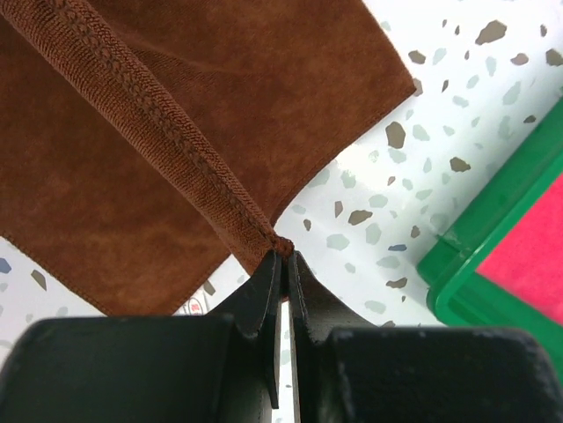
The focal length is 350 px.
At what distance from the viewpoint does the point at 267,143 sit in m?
0.261

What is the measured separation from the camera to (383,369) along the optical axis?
0.031m

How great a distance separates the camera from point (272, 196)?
266 millimetres

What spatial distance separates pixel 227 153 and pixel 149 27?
0.319 ft

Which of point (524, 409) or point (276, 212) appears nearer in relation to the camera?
point (524, 409)

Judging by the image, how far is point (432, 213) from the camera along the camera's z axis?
11.53 inches

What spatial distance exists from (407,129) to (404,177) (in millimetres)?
38

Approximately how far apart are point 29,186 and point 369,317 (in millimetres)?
292

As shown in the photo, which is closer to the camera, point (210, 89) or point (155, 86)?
point (155, 86)

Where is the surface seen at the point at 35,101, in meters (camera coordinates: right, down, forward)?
(-0.173, -0.078, 0.233)

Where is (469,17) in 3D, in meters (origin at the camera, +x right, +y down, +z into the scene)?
(0.134, -0.148, 0.253)

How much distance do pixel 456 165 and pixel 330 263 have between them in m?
0.133

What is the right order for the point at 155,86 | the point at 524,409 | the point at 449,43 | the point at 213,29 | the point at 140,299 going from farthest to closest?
the point at 140,299
the point at 449,43
the point at 213,29
the point at 155,86
the point at 524,409

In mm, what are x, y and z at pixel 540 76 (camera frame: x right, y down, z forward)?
(200, -111, 271)

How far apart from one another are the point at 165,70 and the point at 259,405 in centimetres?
23.1

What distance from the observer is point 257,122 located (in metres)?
0.256

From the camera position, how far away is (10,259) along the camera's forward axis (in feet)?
0.867

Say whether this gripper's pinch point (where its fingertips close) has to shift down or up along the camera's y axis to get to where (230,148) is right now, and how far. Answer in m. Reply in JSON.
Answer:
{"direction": "up", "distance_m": 0.068}

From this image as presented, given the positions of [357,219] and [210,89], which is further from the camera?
[357,219]

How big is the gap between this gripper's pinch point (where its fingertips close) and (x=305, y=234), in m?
0.137

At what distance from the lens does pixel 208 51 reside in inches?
9.37

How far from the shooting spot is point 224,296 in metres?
0.293

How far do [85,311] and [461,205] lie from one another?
0.327 metres

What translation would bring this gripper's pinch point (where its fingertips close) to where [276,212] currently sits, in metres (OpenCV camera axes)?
(-0.008, -0.021, 0.123)

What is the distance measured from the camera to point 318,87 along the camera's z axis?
0.833ft

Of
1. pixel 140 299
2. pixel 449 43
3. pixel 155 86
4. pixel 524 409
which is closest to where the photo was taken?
pixel 524 409

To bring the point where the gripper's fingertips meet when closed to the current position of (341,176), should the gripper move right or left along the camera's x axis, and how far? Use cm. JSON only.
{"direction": "right", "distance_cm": 4.4}
